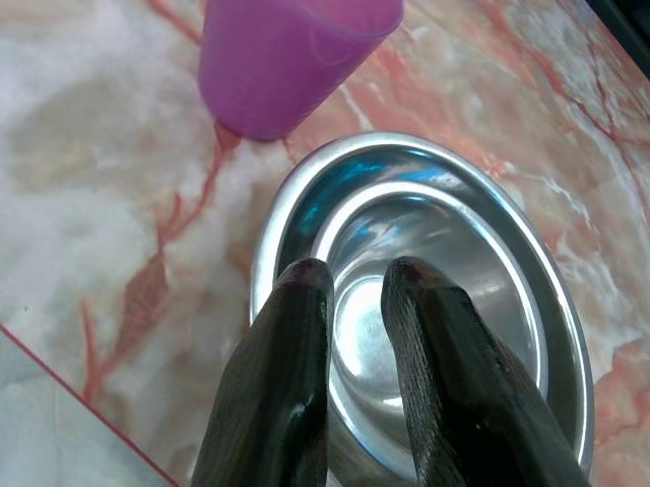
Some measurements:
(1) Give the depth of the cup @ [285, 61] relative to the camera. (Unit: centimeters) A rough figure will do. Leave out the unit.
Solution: 14
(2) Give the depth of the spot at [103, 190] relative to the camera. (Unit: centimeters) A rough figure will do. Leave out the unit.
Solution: 16
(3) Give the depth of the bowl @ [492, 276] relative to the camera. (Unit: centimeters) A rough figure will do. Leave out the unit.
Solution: 19
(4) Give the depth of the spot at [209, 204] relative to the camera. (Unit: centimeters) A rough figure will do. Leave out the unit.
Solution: 17
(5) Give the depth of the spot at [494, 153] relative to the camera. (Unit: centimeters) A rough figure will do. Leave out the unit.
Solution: 32
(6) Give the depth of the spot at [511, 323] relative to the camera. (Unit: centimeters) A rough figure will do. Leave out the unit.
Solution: 19
